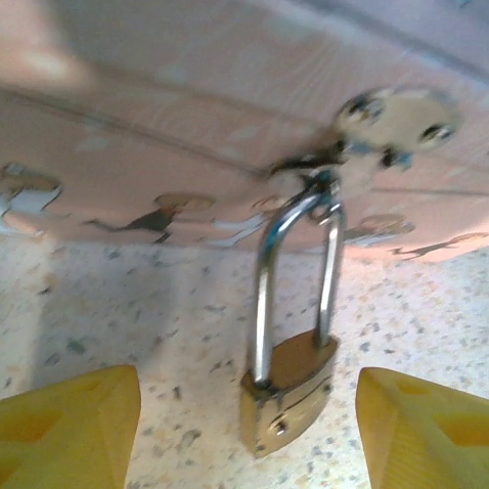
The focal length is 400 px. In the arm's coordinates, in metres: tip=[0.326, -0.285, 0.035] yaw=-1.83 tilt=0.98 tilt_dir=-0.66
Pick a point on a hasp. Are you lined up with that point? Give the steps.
Hasp: at (390, 121)
Going straight down, the gripper lands at: (242, 389)
Error right in the picture ≈ -0.002 m
Error up in the picture ≈ 0.039 m
Picture right, in the arm's axes = (cos(yaw), sin(yaw)) = (cos(-1.83), sin(-1.83)) = (-0.256, -0.967)
Picture up, in the arm's axes = (-sin(yaw), cos(yaw)) = (0.967, -0.256)
Move = error right · picture right + error up · picture up = -0.002 · (-0.256, -0.967) + 0.039 · (0.967, -0.256) = (0.038, -0.008) m
Goal = tip + move = (0.326, -0.285) + (0.038, -0.008) = (0.364, -0.293) m
Length of the move = √(0.038² + (-0.008)²) = 0.039 m
Lined up (within 0.02 m)? 0.039 ≥ 0.02, so no
